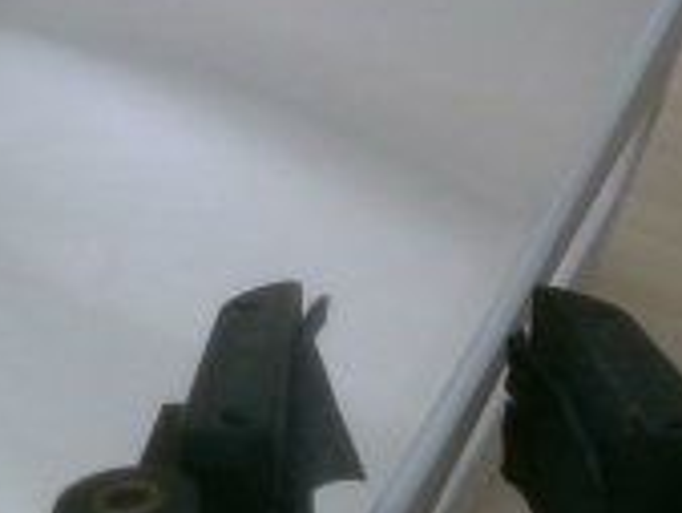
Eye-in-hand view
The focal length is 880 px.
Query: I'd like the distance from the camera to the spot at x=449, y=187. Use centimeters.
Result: 26.3 centimeters.
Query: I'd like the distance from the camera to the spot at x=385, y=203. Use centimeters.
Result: 26.2 centimeters.
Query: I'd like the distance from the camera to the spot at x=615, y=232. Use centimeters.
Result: 25.4 centimeters.
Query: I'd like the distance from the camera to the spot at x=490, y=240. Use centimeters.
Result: 25.4 centimeters.
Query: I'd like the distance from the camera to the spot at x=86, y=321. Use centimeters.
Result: 24.7 centimeters.
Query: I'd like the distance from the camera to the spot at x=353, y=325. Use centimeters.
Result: 24.3 centimeters.
